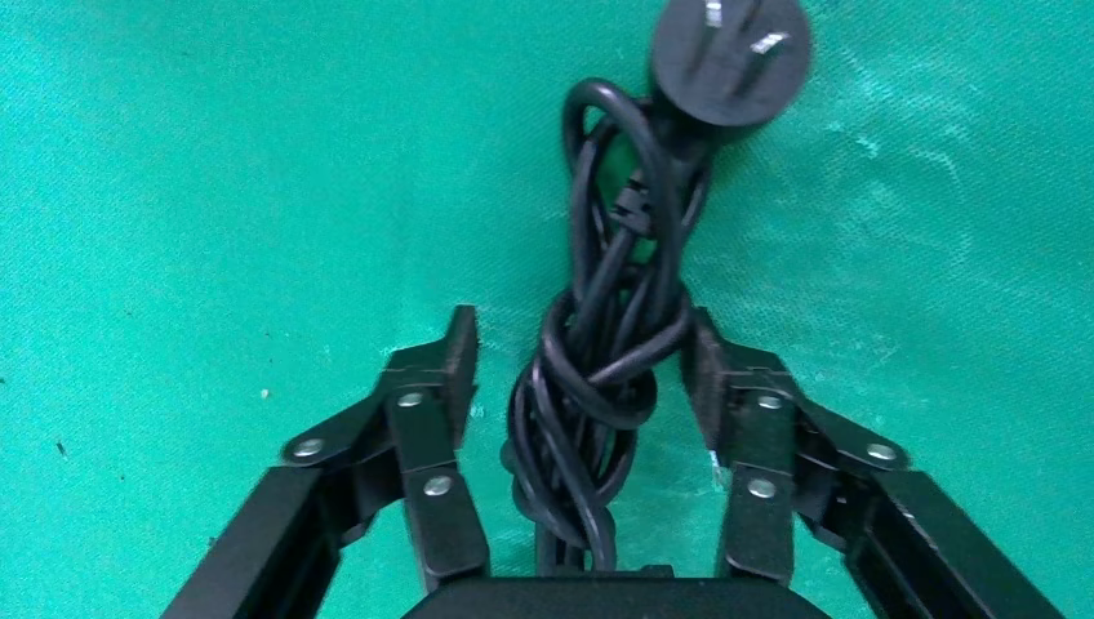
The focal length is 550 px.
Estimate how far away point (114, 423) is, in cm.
19.7
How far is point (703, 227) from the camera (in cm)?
16.0
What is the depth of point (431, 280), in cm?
17.2
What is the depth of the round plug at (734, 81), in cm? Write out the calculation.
Actual size ≈ 3.2 cm
Opposite edges: (650, 81), (804, 81)
Size in the image = 804 - 650 = 154 px
Distance = focal length × actual size / size in the image = 550 × 3.2 / 154 = 11.4 cm
